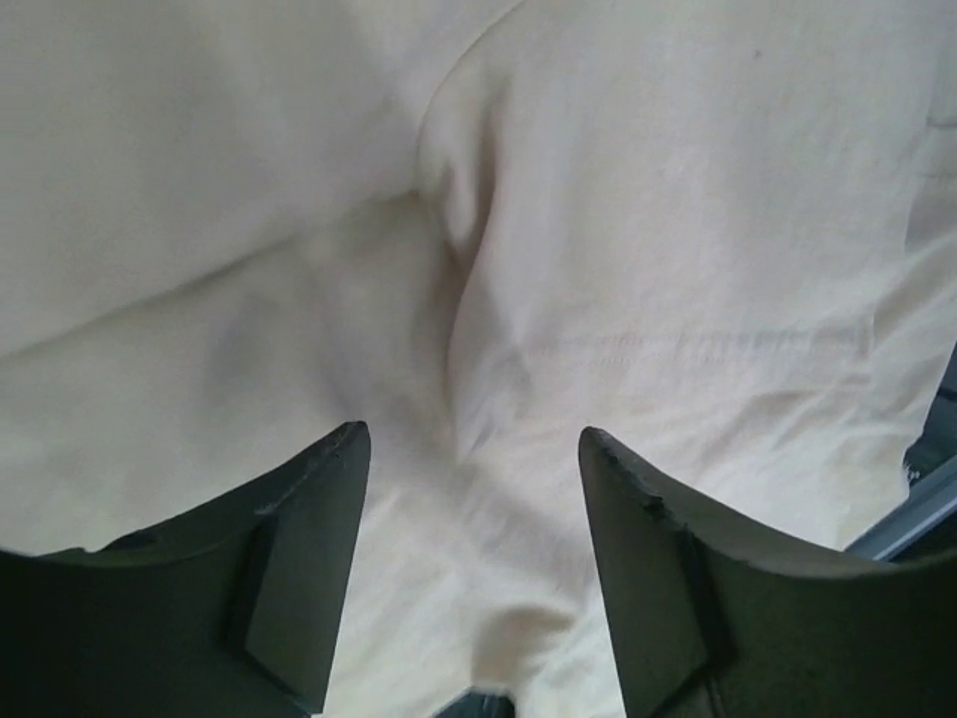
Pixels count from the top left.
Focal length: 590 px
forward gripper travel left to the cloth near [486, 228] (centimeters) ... 4.5
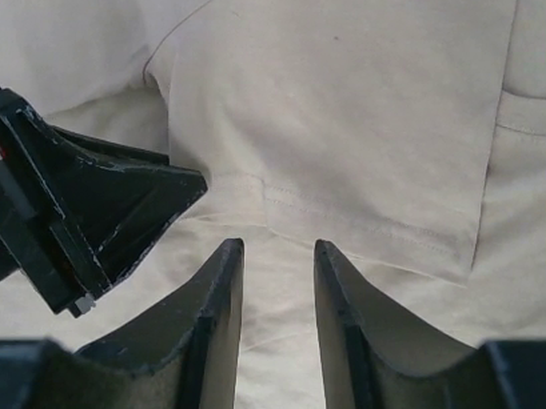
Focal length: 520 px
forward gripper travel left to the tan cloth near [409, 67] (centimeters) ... 12.8
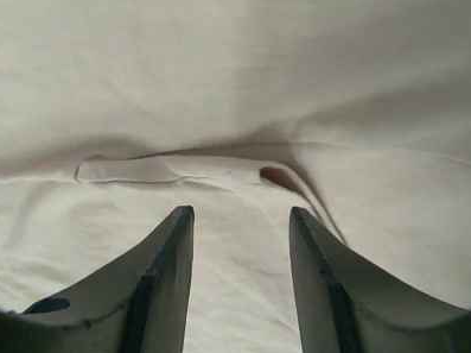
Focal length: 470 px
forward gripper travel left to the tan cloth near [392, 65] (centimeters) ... 4.8
